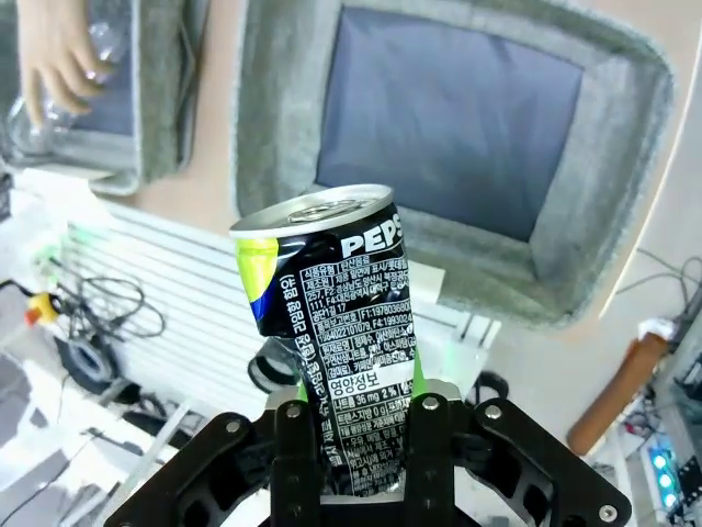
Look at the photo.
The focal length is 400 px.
> Give me the range from the camera to pixel (31,363). (in m)
0.802 meters.
> distance camera pixel (513,161)
(in m)
0.303 meters.
> Point to the can. Write 'not visible' for anything that's not in the picture.
(330,331)
